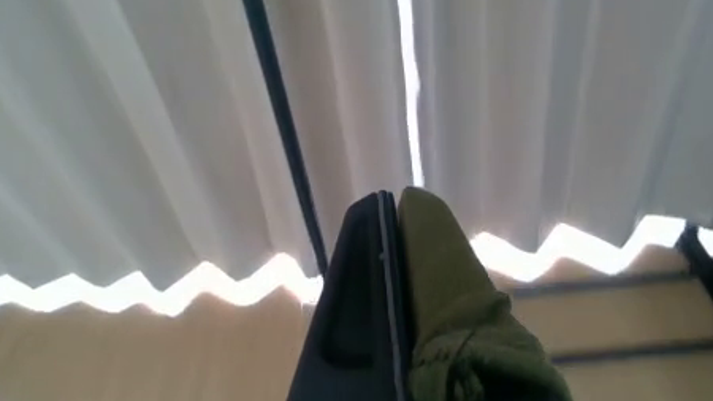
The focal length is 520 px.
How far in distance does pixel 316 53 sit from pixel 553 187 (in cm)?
51.0

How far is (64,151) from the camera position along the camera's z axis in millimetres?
909

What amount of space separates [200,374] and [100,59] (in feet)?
2.016

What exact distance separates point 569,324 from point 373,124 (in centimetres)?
54.1

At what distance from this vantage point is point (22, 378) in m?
1.089

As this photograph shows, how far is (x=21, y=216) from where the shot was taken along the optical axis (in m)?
1.034

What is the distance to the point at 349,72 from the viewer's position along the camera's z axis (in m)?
0.826

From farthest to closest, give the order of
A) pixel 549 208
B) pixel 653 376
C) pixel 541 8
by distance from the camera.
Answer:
pixel 549 208 > pixel 653 376 > pixel 541 8

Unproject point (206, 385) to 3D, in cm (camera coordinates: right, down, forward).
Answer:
(-29.9, 36.9, 100.6)

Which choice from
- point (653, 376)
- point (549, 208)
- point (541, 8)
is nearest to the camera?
point (541, 8)

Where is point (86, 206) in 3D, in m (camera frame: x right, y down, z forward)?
(-0.529, 0.013, 1.007)

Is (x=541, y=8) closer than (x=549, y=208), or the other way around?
(x=541, y=8)

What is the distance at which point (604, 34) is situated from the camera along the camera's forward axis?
79.0cm

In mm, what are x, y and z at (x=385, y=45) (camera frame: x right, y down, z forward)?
(41, -220, 750)

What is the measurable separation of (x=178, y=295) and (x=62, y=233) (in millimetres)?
273

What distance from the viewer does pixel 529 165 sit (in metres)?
0.927

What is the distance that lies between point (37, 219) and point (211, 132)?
1.473ft

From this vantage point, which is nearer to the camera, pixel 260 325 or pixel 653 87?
pixel 653 87

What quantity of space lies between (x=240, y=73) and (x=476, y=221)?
547mm

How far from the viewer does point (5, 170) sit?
3.109 ft

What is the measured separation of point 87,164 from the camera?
3.075 ft

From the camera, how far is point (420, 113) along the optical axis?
2.762 ft
